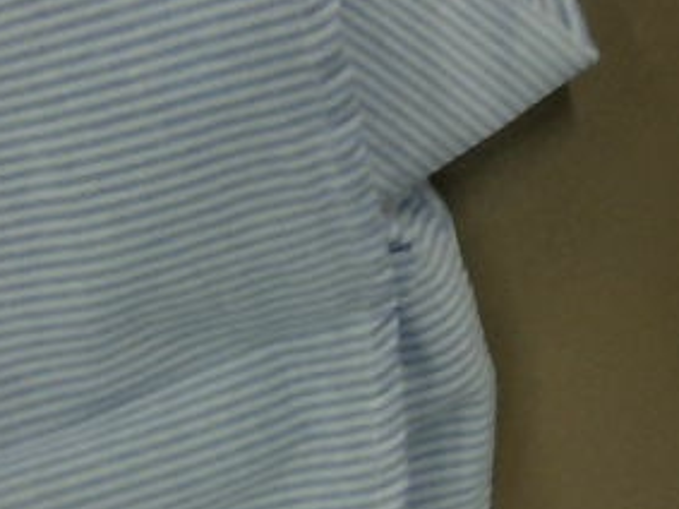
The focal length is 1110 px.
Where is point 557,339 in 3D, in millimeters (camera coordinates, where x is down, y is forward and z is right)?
(16, 208, 41)

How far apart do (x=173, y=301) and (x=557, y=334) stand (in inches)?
2.80

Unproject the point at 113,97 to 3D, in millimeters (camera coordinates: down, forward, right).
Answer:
(-27, 187, -38)

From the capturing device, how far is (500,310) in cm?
20.7

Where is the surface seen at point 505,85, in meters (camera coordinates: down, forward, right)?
(-0.029, 0.189, 0.028)

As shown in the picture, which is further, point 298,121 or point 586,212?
point 586,212

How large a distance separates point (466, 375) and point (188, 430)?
5.0cm

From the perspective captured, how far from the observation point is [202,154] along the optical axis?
19.1 centimetres

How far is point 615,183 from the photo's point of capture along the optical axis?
206mm

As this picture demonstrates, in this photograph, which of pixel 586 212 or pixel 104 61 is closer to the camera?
pixel 104 61

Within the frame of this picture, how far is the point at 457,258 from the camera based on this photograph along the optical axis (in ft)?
0.659

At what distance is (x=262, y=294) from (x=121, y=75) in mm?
45

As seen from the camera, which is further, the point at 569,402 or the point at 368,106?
the point at 569,402

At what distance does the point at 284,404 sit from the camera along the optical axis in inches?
7.84

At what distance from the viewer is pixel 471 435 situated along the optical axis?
20.3 centimetres

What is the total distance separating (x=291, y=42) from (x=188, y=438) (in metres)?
0.071

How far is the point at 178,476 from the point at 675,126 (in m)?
0.111

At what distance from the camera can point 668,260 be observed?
0.208 meters

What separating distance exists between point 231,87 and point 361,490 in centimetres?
7.5

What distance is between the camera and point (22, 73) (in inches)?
7.30

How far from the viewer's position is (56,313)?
19.4 cm
